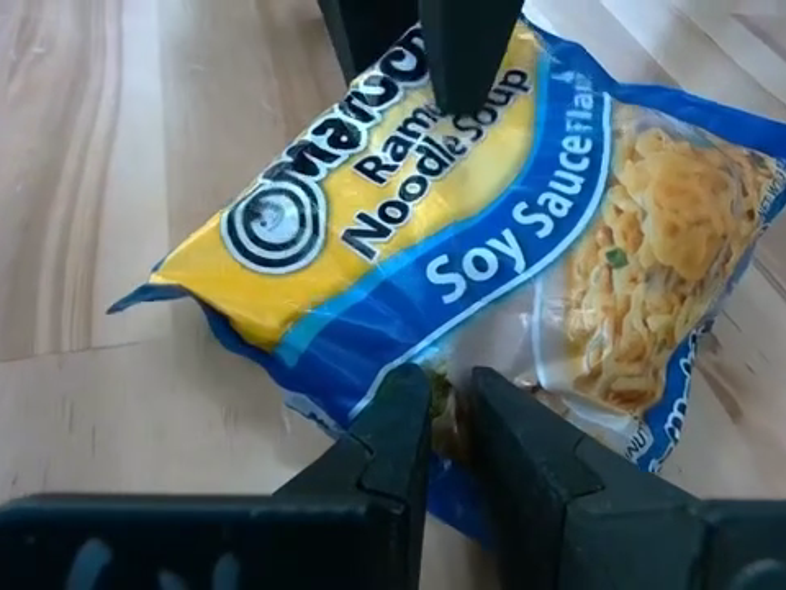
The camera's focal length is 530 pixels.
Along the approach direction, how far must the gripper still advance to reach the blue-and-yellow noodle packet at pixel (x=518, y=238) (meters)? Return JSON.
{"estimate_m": 0.008}

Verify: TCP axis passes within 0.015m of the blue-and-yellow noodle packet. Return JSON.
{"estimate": false}

